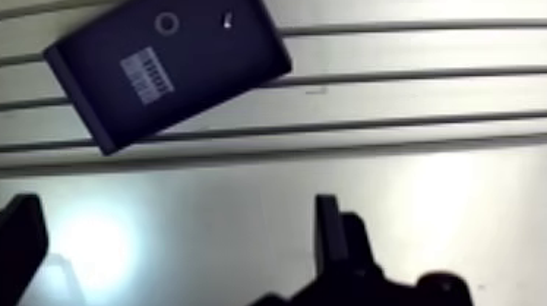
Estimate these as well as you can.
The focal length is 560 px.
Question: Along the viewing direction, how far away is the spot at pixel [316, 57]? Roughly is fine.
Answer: 53 cm.

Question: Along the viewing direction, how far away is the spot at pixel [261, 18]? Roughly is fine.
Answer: 51 cm.

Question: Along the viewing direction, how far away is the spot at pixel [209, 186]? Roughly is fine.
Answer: 59 cm.

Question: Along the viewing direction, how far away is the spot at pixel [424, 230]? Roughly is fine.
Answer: 61 cm.

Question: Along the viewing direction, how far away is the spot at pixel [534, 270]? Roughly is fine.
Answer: 63 cm.

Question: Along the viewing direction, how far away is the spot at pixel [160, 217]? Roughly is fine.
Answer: 60 cm.

